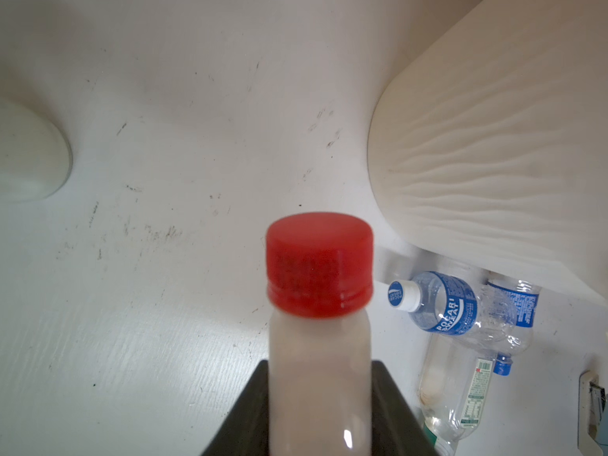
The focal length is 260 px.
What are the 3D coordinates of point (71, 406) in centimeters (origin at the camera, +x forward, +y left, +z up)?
(22.4, 18.5, -13.3)

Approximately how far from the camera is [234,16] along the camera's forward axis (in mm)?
238

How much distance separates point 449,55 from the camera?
7.39 inches

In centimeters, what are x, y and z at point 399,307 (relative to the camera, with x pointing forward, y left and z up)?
(26.8, -10.0, -7.7)

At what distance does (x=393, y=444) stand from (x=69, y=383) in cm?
27.0

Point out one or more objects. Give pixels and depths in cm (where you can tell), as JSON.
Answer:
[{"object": "bin", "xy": [516, 134], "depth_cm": 13.2}, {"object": "small glass jar", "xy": [7, 154]}]

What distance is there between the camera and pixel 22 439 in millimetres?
216

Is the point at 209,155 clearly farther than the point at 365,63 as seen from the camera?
No

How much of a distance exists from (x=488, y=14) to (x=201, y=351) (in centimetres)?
32.9

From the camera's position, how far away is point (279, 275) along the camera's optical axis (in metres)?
0.068

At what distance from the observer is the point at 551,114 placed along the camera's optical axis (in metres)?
0.116

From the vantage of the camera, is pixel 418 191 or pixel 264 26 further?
pixel 264 26

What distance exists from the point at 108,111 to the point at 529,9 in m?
0.285

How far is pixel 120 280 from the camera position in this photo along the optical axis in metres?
0.227

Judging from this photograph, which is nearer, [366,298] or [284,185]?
[366,298]

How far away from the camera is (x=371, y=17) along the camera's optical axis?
0.278 meters

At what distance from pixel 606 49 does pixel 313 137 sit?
205mm

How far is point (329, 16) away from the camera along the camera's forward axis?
10.40 inches
